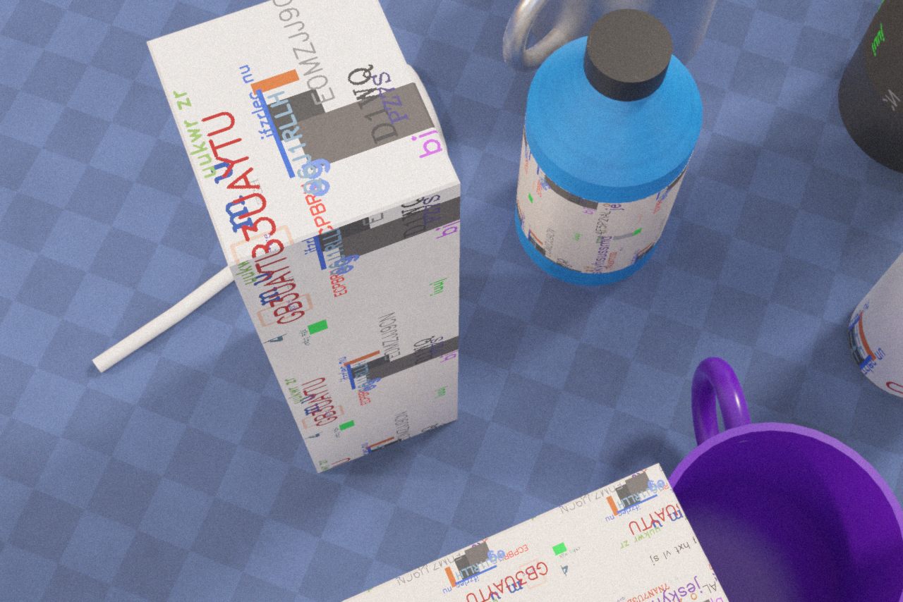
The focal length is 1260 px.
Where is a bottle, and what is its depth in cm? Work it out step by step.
Position in the image: (604, 149)
Edges: (525, 118), (683, 175)
Size in pixels = √((683 - 525)² + (175 - 118)²) = 168 px
Actual size ≈ 6.5 cm
Distance from the camera = focal length × actual size / size in pixels = 1260 × 6.5 / 168 = 48.8 cm
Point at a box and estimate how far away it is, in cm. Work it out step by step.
Position in the image: (327, 212)
Edges: (226, 259), (454, 172)
Size in pixels = √((454 - 226)² + (259 - 172)²) = 244 px
Actual size ≈ 6.3 cm
Distance from the camera = focal length × actual size / size in pixels = 1260 × 6.3 / 244 = 32.5 cm
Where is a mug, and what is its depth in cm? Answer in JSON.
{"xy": [784, 505], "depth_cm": 52.1}
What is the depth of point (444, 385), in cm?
48.5
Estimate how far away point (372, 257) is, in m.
0.348
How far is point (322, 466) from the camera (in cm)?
52.2
